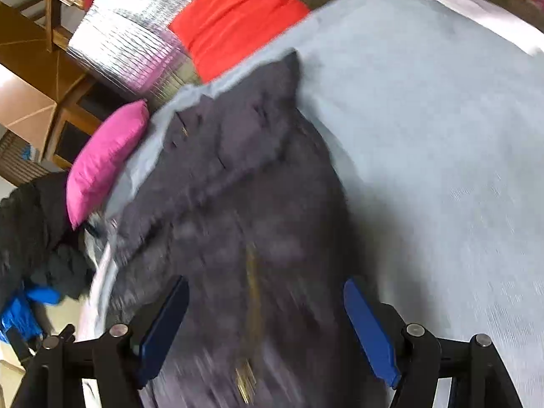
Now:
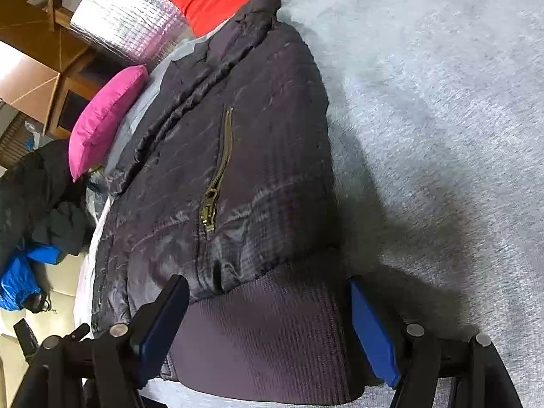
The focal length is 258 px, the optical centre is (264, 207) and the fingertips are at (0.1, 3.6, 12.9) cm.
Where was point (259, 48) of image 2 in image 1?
[284, 168]
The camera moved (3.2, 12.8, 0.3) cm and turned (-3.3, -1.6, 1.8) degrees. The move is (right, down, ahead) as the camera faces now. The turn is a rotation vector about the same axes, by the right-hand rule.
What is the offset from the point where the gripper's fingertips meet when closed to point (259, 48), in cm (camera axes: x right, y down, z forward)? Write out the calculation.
Same point in image 1: (284, 168)
Lens distortion: too large to triangulate
Depth by eye ≈ 26.0 cm
Right of the camera ≈ -0.6 cm
Down from the camera ≈ -18.6 cm
Offset = (right, down, depth) − fingertips = (-0.6, -18.6, 26.0) − (0.1, 3.6, 12.9) = (-0.7, -22.2, 13.1) cm
Between the fingers? no
